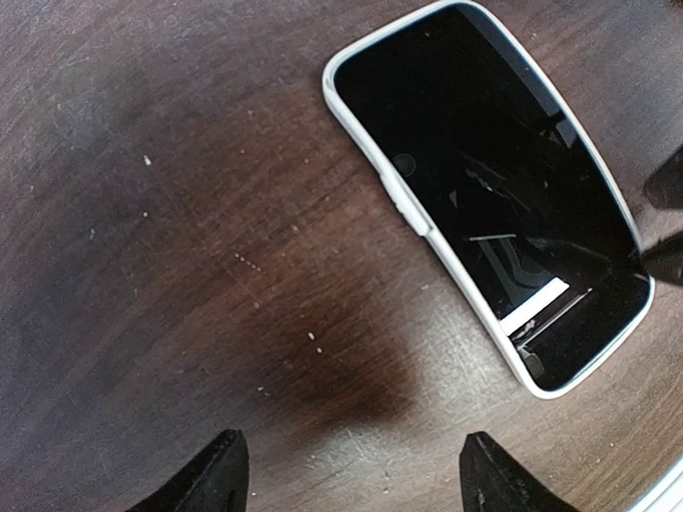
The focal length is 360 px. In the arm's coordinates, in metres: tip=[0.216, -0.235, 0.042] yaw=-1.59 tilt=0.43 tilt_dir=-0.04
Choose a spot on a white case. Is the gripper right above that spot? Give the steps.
White case: at (401, 194)
Spot straight below the gripper: (354, 410)
Offset right in the picture ≈ 0.016 m
Offset up in the picture ≈ 0.076 m
Picture right, in the arm's axes = (cos(yaw), sin(yaw)) = (cos(-1.59), sin(-1.59)) = (-0.019, -1.000)
Picture up, in the arm's axes = (-sin(yaw), cos(yaw)) = (1.000, -0.019)
Move = offset right * picture right + offset up * picture up = 0.016 * (-0.019, -1.000) + 0.076 * (1.000, -0.019) = (0.076, -0.017) m
New position = tip + move = (0.216, -0.235) + (0.076, -0.017) = (0.292, -0.252) m
Distance to move = sqrt(0.076^2 + (-0.017)^2) = 0.078 m
Lined up (within 0.02 m)? 0.078 >= 0.02, so no
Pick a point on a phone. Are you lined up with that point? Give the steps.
Phone: at (477, 148)
Spot straight below the gripper: (354, 410)
Offset right in the picture ≈ 0.042 m
Offset up in the picture ≈ 0.094 m
Picture right, in the arm's axes = (cos(yaw), sin(yaw)) = (cos(-1.59), sin(-1.59)) = (-0.019, -1.000)
Picture up, in the arm's axes = (-sin(yaw), cos(yaw)) = (1.000, -0.019)
Move = offset right * picture right + offset up * picture up = 0.042 * (-0.019, -1.000) + 0.094 * (1.000, -0.019) = (0.093, -0.044) m
New position = tip + move = (0.216, -0.235) + (0.093, -0.044) = (0.309, -0.279) m
Distance to move = sqrt(0.093^2 + (-0.044)^2) = 0.103 m
Lined up (within 0.02 m)? 0.103 >= 0.02, so no
